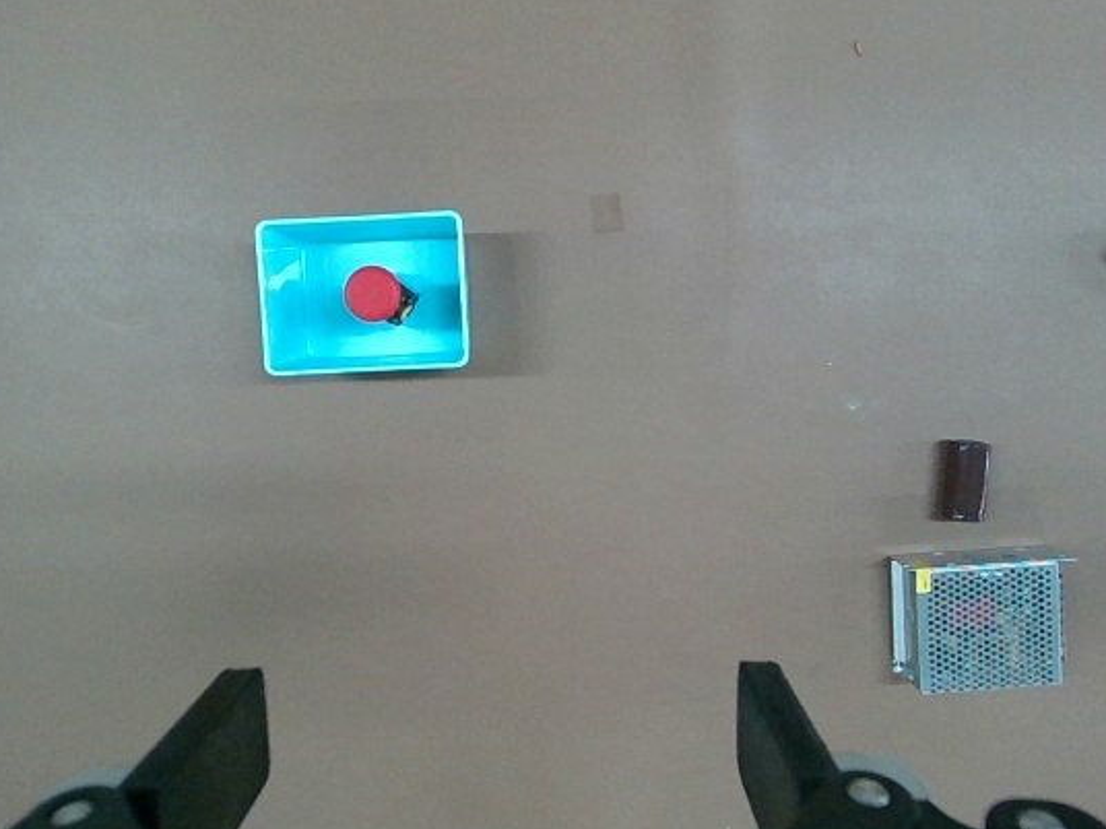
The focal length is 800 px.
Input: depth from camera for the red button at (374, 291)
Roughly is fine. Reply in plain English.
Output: The red button at (374, 291) sits 55 cm from the camera.
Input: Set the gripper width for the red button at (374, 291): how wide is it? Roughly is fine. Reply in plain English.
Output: Edge to edge, the red button at (374, 291) spans 4 cm.
